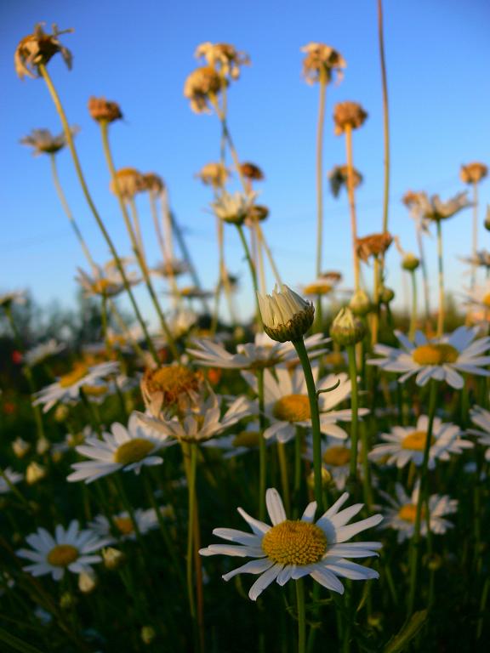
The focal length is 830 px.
The camera sees the white daisy flower at (299, 546) at a depth of 221 millimetres.
Between point (177, 412) and the yellow disc floret at (294, 542), the nearer to the camera turns out to be the yellow disc floret at (294, 542).
Relative to the camera, the curved stem at (91, 204) sits at a depth of 349 millimetres.
